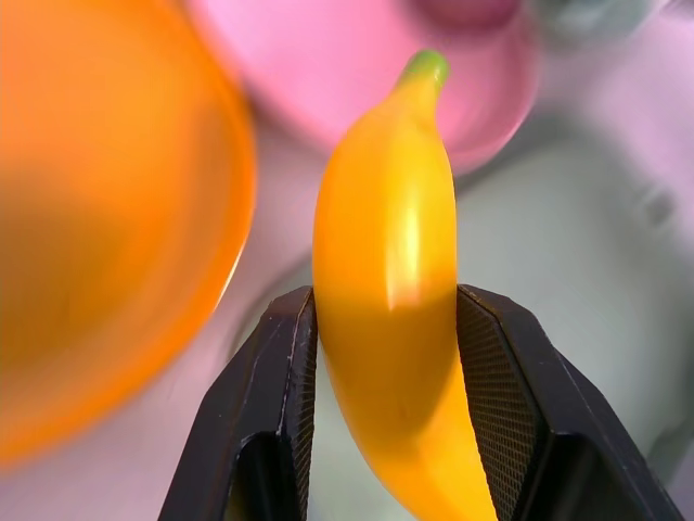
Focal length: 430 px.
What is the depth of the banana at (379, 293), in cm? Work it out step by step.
Actual size: about 3.2 cm
Edge pixels: (316, 300), (455, 285)
Apparent size = sqrt((455 - 316)^2 + (300 - 285)^2) = 140 px
Depth = focal length * actual size / apparent size = 430 * 3.2 / 140 = 9.8 cm
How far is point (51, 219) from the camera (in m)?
0.154
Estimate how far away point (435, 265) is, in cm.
9.5
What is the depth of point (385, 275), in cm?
9.1
